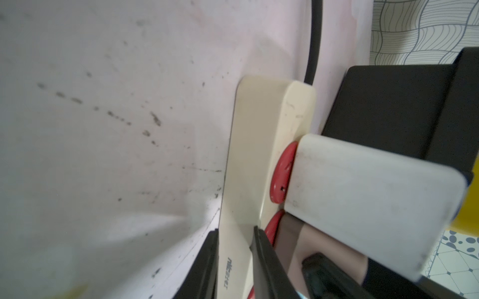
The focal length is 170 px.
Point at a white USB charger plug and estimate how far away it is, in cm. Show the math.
Location: (363, 202)
Edge pixels: (342, 242), (391, 153)
Size in pixels = sqrt((391 - 342)^2 + (242 - 153)^2) = 102 px
Physical size ≈ 4.4 cm
Distance = focal length * physical size / size in pixels = 170 * 4.4 / 102 = 7.3 cm
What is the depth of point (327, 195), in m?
0.08
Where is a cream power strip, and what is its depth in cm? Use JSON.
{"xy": [255, 144], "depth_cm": 8.2}
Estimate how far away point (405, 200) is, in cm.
6.7
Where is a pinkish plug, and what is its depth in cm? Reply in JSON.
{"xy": [310, 243], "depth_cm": 9.0}
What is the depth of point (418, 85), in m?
0.19
